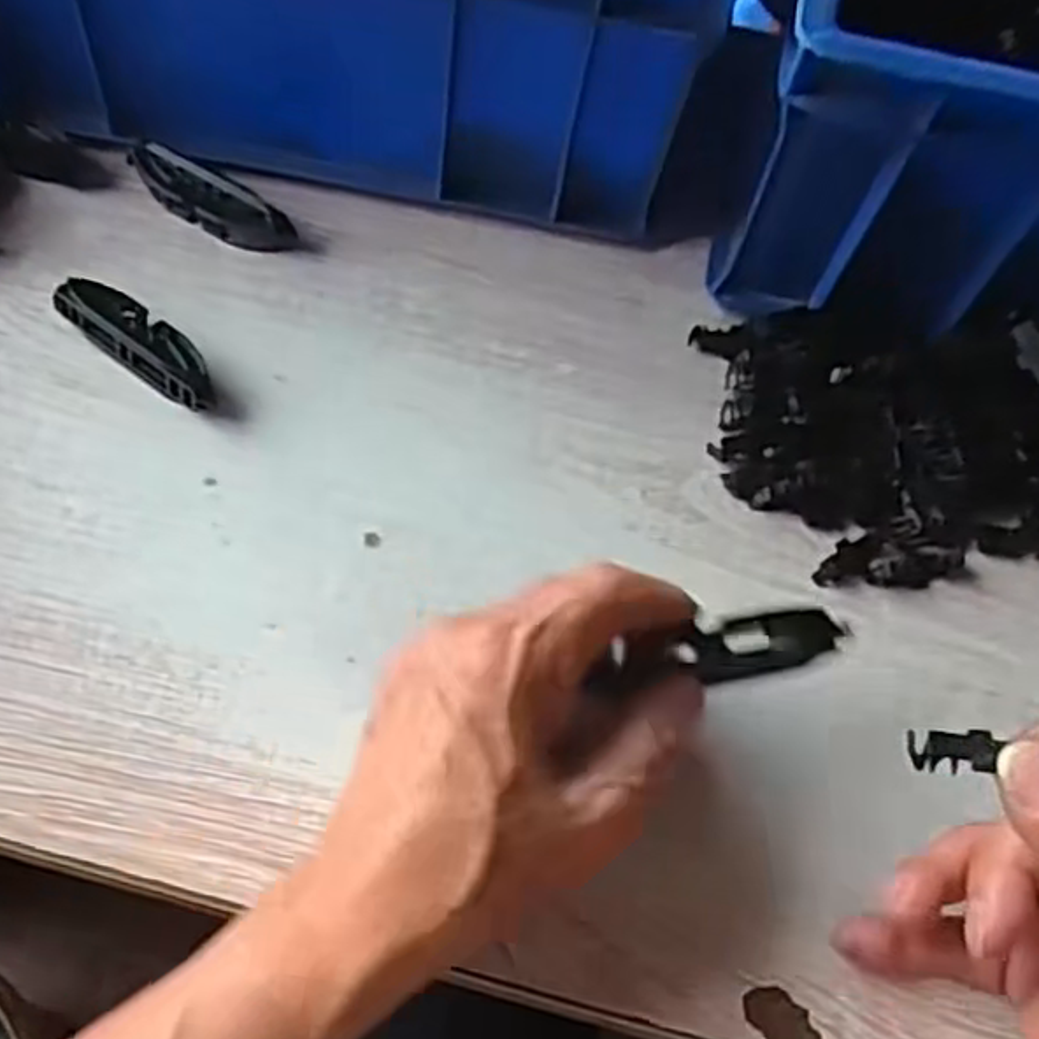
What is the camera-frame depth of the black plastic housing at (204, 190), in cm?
45.2
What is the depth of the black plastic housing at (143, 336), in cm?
41.9
